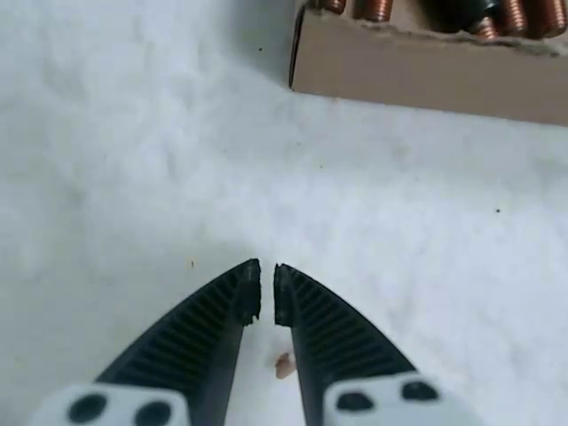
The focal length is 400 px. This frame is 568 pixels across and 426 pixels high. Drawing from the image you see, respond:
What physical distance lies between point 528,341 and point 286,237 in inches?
4.65

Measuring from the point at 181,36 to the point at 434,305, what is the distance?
0.17 m

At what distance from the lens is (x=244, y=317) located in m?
0.12

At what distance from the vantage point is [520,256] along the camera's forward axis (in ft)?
0.61

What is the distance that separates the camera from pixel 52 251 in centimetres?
16.2

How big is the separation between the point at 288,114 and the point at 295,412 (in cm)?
12.6

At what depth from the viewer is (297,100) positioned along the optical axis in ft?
0.60

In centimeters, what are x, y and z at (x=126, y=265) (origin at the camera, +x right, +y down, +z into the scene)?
(-6.7, 2.1, 16.4)

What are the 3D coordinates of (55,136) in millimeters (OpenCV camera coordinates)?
(-99, -32, 168)

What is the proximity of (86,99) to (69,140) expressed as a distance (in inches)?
0.75

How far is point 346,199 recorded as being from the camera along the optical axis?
18.0 centimetres

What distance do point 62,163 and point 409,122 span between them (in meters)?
0.15

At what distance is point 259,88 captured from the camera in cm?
18.1

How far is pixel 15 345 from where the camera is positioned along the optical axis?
0.15 meters

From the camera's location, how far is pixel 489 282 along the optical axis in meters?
0.18

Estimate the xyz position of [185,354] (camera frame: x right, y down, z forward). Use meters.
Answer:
(-0.024, 0.033, 0.093)

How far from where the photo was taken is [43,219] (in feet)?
0.54

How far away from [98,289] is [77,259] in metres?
0.01
